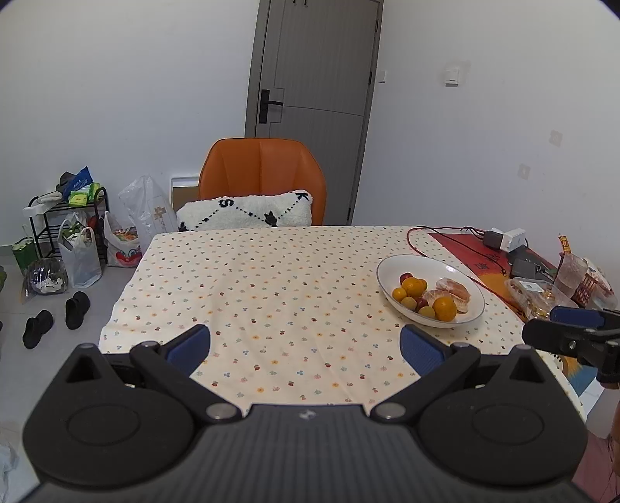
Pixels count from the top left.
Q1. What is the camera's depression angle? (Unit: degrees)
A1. 28

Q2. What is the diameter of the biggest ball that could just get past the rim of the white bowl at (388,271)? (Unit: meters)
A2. 0.19

